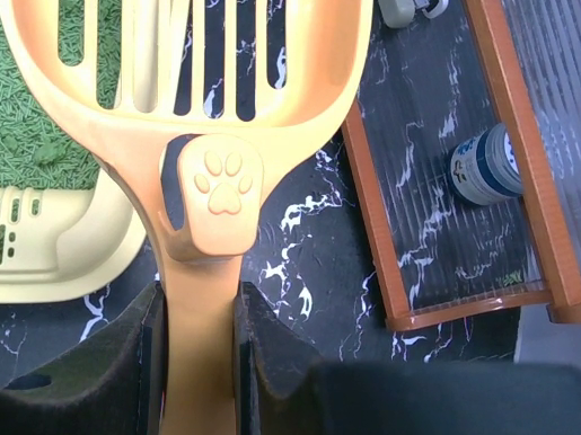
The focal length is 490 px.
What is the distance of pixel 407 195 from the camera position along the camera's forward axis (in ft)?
1.585

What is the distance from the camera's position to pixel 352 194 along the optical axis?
467 mm

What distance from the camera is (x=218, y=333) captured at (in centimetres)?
12.6

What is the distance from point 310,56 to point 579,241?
264mm

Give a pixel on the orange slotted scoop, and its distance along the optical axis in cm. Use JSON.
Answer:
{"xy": [221, 179], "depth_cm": 11.4}

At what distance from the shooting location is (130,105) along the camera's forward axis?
129 millimetres

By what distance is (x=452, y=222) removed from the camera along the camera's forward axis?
0.493 meters

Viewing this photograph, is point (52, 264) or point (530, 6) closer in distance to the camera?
point (52, 264)

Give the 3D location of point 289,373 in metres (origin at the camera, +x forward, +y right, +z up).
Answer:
(0.078, 0.000, -0.025)

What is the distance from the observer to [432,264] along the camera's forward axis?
0.477m

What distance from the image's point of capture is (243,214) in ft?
0.378

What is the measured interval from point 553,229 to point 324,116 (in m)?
0.245

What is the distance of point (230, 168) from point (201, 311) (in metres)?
0.038

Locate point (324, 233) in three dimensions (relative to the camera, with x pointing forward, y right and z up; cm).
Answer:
(45.0, 2.9, -1.5)

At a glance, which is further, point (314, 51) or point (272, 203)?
point (272, 203)

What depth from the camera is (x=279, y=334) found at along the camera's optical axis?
0.099 meters

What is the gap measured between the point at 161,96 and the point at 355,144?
332 millimetres

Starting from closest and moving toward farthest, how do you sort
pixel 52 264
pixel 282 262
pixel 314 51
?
pixel 314 51, pixel 52 264, pixel 282 262
